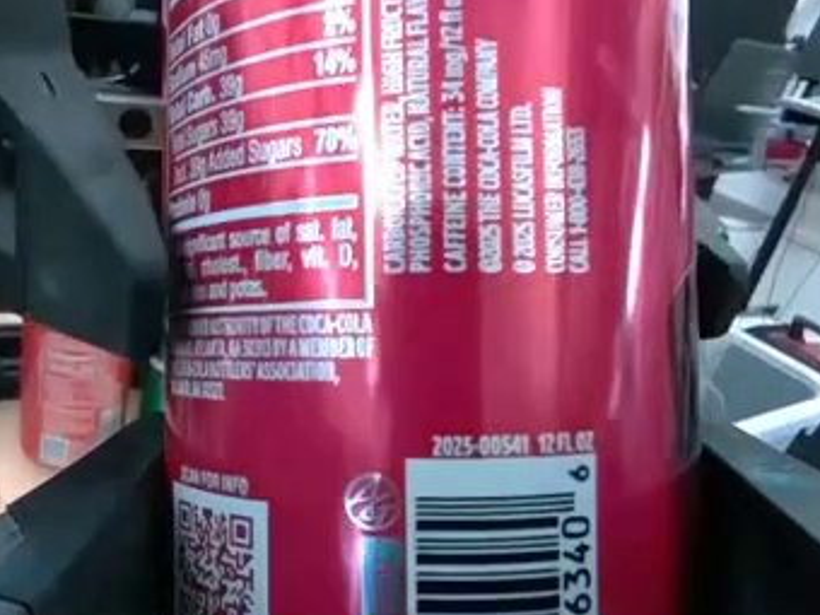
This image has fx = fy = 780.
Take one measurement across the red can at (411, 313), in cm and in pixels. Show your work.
Physical size ≈ 5.4 cm
Edge pixels: (171, 316), (689, 310)
Apparent size = √((689 - 171)² + (316 - 310)²) = 518 px
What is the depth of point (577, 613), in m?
0.069
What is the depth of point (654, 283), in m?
0.075
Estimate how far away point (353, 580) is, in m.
0.070
